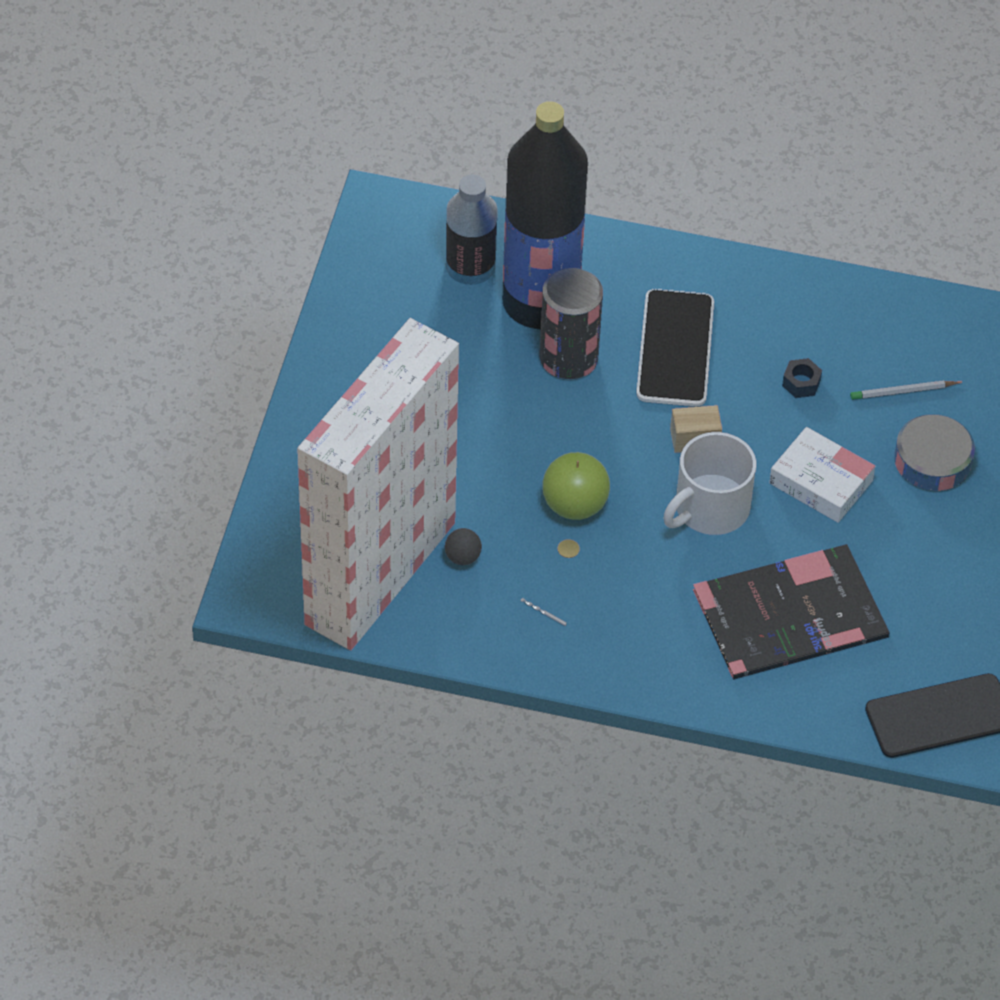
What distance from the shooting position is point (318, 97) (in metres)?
5.153

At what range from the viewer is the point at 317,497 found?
344.6 cm

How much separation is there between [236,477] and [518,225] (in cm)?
106.7

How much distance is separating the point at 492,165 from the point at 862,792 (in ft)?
3.850

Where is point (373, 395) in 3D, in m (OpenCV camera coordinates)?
(-0.126, -0.104, 3.441)

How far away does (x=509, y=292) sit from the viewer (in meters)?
3.874

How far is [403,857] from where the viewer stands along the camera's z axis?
4379 millimetres

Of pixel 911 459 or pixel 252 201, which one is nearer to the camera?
pixel 911 459

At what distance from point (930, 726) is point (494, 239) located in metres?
0.763

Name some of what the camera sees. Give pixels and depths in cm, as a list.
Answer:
- block (693, 424): 377.2 cm
- pencil (901, 389): 384.6 cm

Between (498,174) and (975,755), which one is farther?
(498,174)

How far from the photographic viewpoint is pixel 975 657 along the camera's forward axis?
11.954ft

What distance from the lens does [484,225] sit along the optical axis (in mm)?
3857

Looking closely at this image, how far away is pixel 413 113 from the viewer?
5138 mm

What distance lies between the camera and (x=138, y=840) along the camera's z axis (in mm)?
4385

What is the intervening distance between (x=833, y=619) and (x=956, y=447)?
0.845ft

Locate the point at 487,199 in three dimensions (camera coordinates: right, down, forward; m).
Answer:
(-0.014, -0.335, 3.855)

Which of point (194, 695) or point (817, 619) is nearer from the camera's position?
point (817, 619)
